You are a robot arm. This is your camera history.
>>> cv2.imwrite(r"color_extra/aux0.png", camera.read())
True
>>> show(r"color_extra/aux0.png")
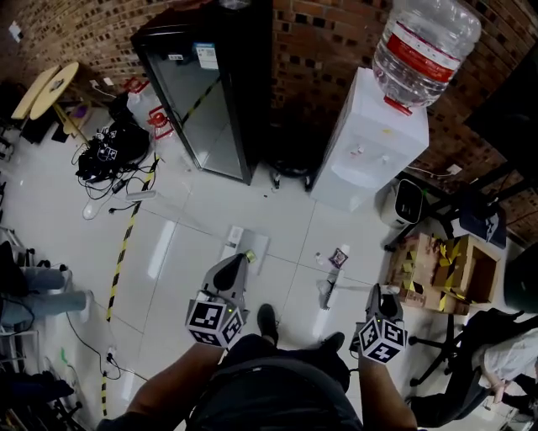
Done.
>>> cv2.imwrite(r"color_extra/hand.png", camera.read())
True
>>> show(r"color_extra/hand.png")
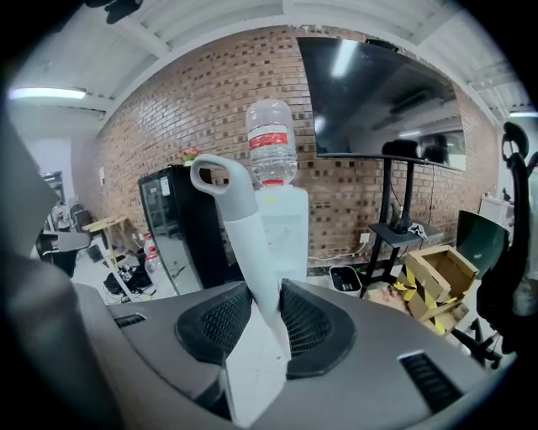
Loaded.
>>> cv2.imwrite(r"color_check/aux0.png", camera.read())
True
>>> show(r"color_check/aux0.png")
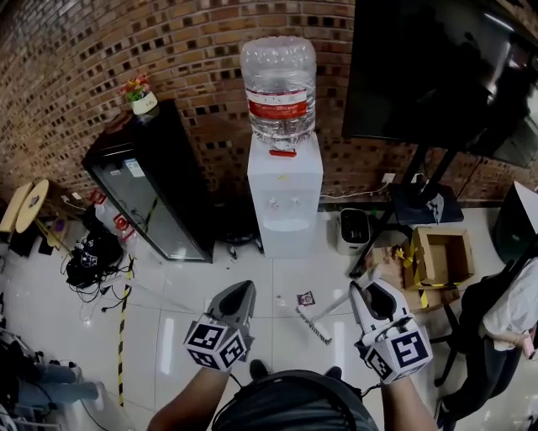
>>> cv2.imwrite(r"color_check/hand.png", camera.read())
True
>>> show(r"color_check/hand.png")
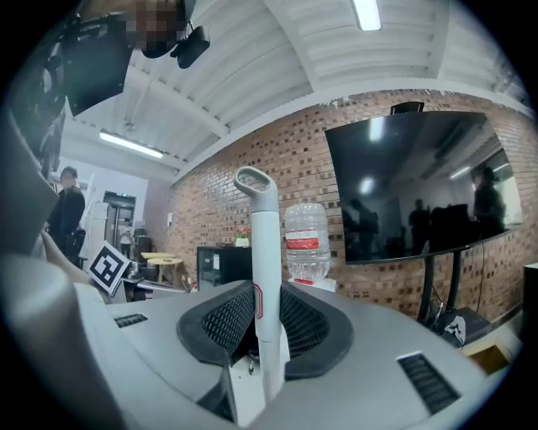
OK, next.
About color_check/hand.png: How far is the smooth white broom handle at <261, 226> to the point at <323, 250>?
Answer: About 0.641 m
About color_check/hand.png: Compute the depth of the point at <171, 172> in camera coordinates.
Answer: About 2.761 m
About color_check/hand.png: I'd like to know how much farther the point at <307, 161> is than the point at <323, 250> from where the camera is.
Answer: About 0.457 m
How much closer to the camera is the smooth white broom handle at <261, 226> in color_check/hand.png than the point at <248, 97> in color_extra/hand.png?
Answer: 0.684 m
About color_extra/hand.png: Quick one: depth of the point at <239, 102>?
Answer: About 0.803 m
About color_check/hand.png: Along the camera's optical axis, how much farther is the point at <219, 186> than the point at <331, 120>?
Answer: About 0.697 m
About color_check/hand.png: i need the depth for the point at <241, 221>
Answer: About 1.388 m
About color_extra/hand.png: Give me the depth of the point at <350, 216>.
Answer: About 0.951 m
